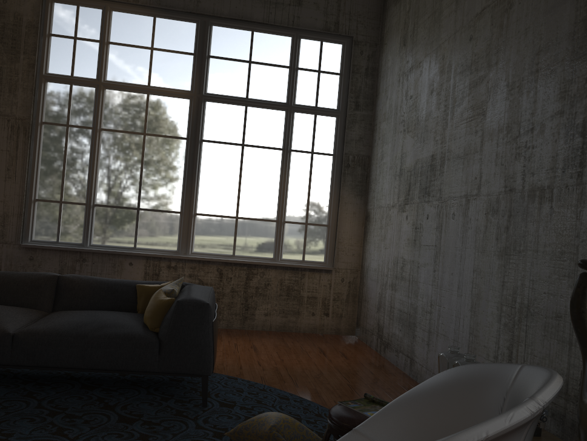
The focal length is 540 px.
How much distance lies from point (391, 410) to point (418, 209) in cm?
390

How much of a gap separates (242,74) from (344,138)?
5.68 feet

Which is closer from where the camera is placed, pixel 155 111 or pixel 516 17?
pixel 516 17

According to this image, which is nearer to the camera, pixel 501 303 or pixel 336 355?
pixel 501 303

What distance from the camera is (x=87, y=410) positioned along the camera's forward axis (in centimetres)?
386

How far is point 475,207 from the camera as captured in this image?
4.59 m

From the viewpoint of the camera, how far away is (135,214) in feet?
24.4

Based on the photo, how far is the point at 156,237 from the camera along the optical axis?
24.5 feet

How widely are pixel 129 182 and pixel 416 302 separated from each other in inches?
166

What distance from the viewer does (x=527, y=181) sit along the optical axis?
3849 mm

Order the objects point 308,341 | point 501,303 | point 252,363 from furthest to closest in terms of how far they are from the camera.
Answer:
point 308,341 → point 252,363 → point 501,303

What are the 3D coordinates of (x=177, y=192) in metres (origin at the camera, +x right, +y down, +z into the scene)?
(-1.62, -0.39, 7.53)

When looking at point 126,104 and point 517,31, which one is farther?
point 126,104

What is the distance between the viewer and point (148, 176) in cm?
747

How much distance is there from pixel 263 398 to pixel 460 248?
217 cm

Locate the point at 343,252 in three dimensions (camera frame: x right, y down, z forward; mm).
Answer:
(725, 460, 7808)

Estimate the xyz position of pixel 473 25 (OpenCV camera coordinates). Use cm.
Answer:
(165, -178, 495)

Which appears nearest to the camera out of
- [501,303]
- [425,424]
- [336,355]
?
[425,424]

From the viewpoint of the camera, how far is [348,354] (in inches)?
256

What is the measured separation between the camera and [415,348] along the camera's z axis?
18.3 feet

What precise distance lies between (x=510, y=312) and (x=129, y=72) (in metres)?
5.89

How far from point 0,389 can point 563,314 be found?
412cm

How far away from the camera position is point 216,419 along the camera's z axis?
3.90m
